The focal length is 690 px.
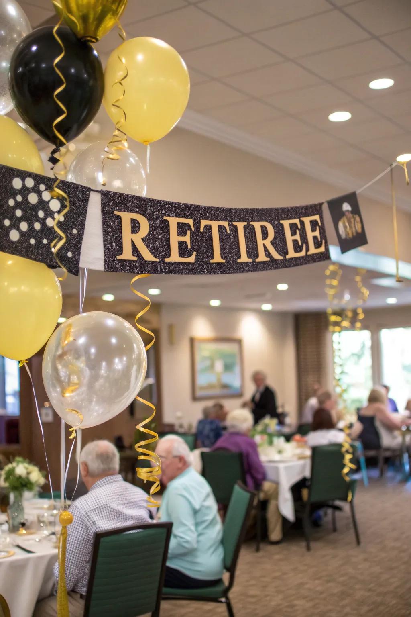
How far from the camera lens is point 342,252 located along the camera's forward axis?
290cm

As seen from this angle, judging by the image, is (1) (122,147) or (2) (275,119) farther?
(2) (275,119)

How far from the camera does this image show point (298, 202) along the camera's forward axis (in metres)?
6.12

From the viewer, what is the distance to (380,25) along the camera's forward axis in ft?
11.6

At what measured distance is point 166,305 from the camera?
39.7 ft

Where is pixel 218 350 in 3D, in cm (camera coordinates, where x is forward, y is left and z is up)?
(1305, -25, -80)

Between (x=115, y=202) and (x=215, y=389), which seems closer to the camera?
(x=115, y=202)

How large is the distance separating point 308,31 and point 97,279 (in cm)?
472

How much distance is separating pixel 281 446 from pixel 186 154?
3379 mm

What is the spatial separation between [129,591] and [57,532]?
569 millimetres

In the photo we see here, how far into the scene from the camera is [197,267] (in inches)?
77.9

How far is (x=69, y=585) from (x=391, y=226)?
224 inches

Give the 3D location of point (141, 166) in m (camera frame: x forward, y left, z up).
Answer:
(2.18, 0.20, 0.45)

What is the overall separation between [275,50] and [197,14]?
59cm

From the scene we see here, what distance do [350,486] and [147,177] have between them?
11.9ft

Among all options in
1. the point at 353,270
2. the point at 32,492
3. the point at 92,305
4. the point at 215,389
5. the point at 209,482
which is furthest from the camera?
the point at 215,389

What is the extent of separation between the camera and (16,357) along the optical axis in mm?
1944

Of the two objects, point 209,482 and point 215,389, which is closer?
point 209,482

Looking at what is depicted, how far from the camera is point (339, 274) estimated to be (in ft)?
28.0

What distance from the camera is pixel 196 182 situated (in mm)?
5156

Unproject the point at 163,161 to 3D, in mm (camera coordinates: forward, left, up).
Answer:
(4891, 301, 1042)

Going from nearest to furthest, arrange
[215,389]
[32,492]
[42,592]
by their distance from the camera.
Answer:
1. [42,592]
2. [32,492]
3. [215,389]

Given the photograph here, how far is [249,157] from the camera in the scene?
5.63 m
